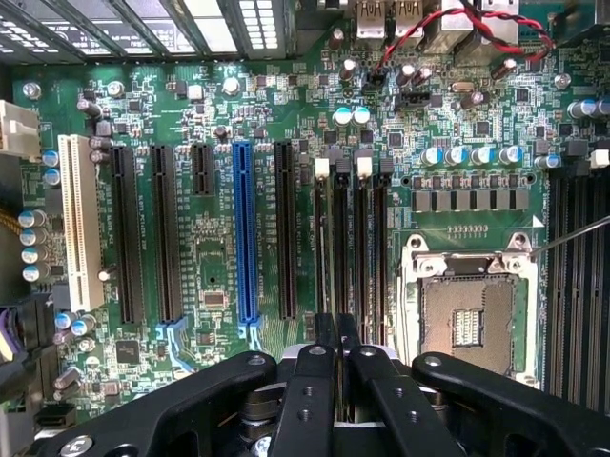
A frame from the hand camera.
Prompt: Need depth of the processor socket at (466,319) from the camera. Round it. Use a full sentence.
Response: The distance from the camera to the processor socket at (466,319) is 8 in.

Prompt: Which is the closer of the two, the surface at (484,377) or the surface at (391,247)? Use a full sentence.
Response: Of the surface at (484,377) and the surface at (391,247), the camera is closer to the surface at (484,377).

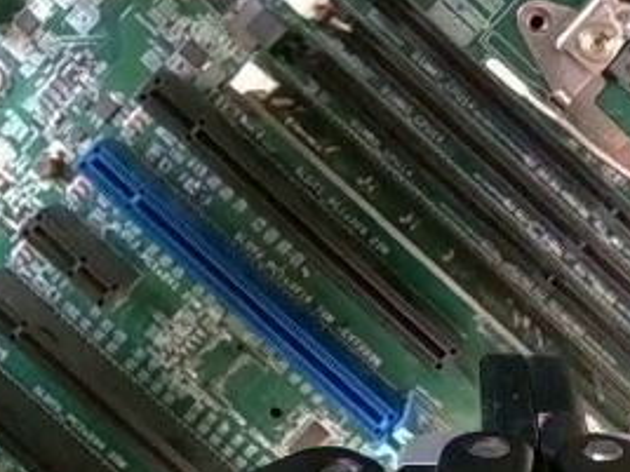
Prompt: Need depth of the surface at (179,167) from the camera. Round it. Use a full sentence.
Response: The distance from the camera to the surface at (179,167) is 9 in.

Prompt: Which is the closer of the two, the surface at (548,412) or the surface at (118,163)? Use a full sentence.
Response: Of the surface at (548,412) and the surface at (118,163), the camera is closer to the surface at (548,412).

